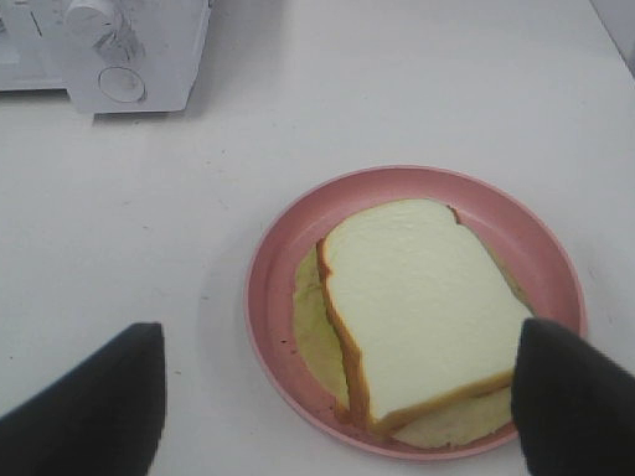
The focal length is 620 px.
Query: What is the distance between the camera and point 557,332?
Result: 10.9 cm.
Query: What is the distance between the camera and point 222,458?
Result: 35.8 cm.
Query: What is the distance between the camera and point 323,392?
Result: 36.9 cm.
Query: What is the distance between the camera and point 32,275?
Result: 44.6 cm.
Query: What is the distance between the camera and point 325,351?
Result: 37.5 cm.
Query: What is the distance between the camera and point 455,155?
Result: 49.8 cm.
